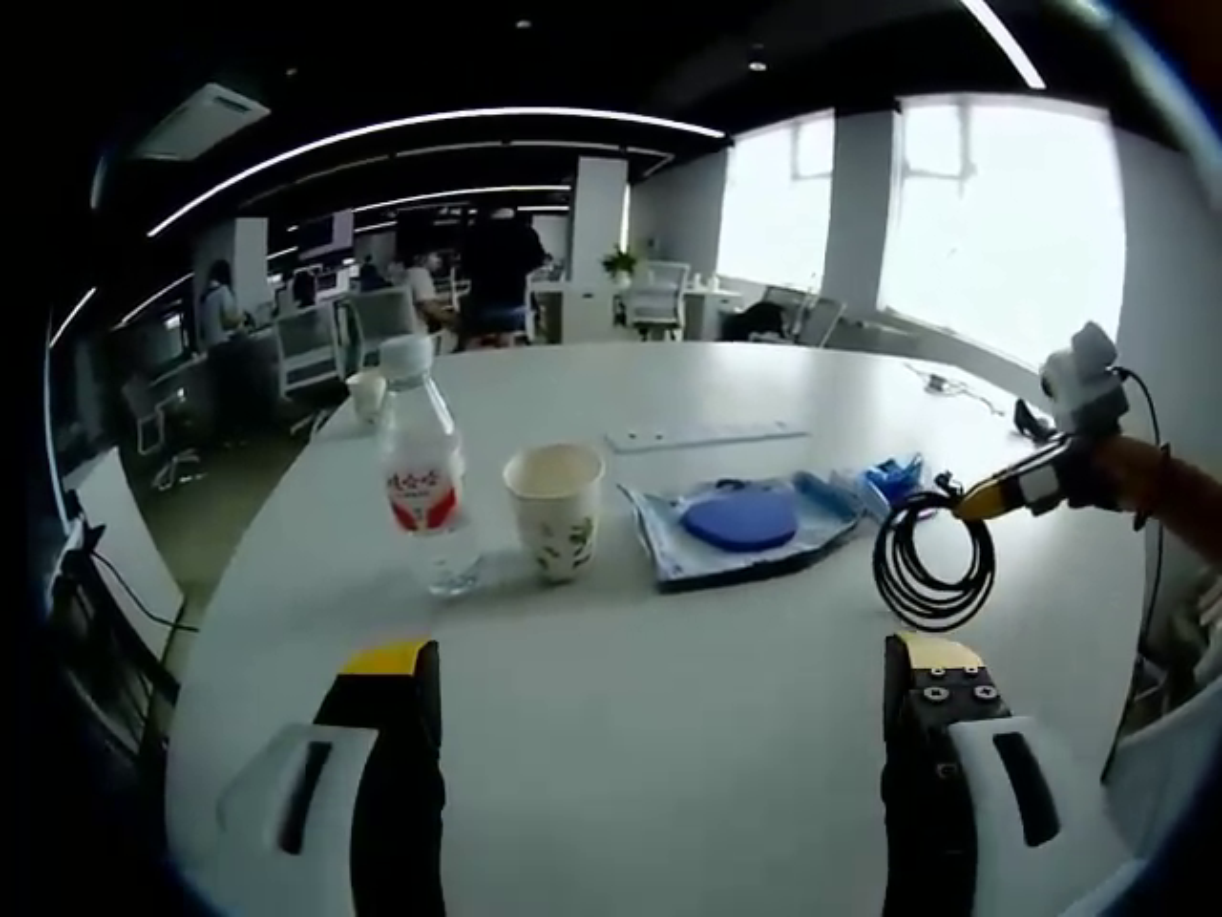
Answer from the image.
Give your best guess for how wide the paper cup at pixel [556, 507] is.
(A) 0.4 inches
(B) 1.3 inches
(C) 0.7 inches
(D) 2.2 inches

D

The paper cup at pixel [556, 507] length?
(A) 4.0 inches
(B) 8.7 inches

A

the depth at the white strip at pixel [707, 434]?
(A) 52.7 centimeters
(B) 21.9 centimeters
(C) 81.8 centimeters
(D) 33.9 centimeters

A

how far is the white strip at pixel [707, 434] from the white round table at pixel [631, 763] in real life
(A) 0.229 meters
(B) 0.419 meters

B

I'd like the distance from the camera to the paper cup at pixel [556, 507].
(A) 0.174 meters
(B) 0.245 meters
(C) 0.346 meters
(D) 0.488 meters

B

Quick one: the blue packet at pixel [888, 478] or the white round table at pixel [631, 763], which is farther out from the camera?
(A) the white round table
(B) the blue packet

B

